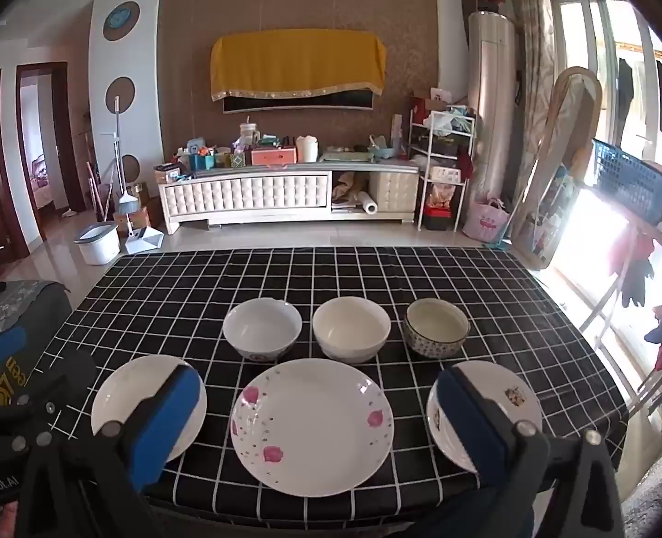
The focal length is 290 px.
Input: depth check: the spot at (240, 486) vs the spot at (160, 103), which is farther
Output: the spot at (160, 103)
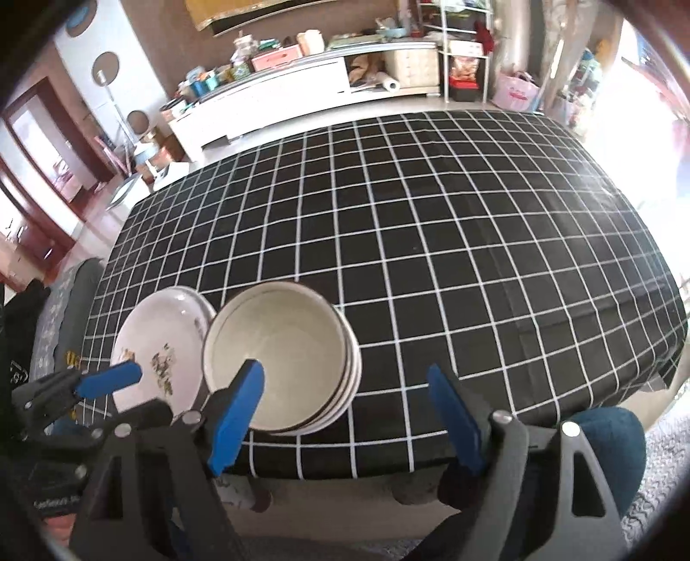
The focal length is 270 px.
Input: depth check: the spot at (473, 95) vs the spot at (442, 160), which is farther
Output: the spot at (473, 95)
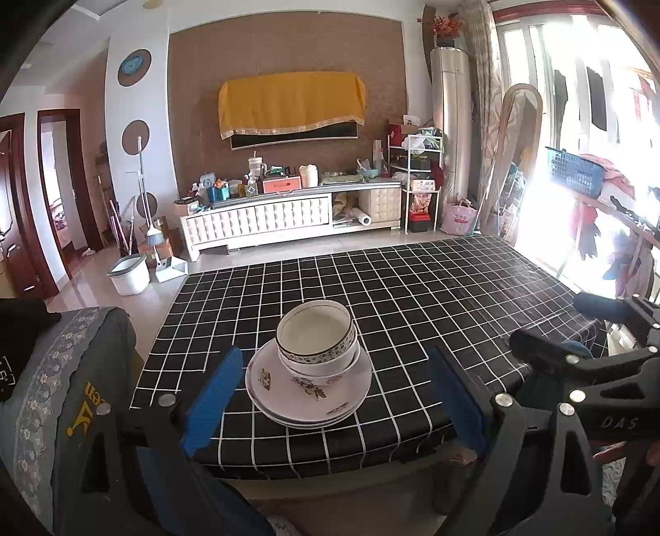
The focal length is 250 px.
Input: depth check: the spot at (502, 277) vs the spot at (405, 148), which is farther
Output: the spot at (405, 148)
